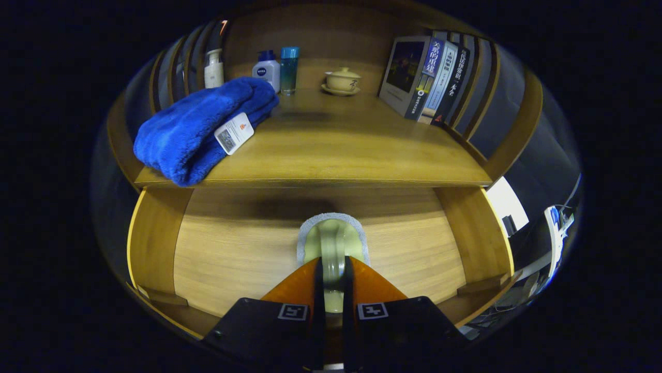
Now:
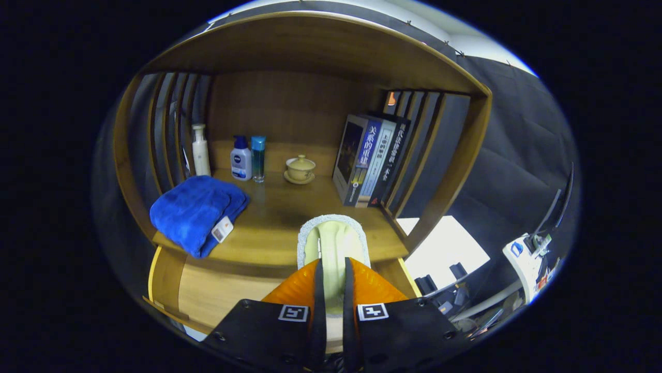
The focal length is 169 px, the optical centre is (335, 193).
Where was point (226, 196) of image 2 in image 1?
[248, 85]
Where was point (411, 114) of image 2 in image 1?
[468, 44]
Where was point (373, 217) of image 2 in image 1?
[440, 135]
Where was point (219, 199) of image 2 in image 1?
[235, 90]
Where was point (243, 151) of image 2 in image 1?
[270, 62]
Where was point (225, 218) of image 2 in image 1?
[242, 116]
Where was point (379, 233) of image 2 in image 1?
[457, 152]
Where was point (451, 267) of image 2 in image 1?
[502, 219]
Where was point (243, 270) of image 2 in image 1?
[266, 208]
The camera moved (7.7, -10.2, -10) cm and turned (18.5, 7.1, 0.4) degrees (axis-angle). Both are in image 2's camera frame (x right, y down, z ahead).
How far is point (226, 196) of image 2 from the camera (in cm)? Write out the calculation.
Same point in image 1: (248, 85)
Lens distortion: too large to triangulate
Depth ≈ 26.8 cm
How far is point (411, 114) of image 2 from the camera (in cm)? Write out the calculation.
Same point in image 1: (468, 44)
Lens distortion: too large to triangulate
Depth ≈ 33.3 cm
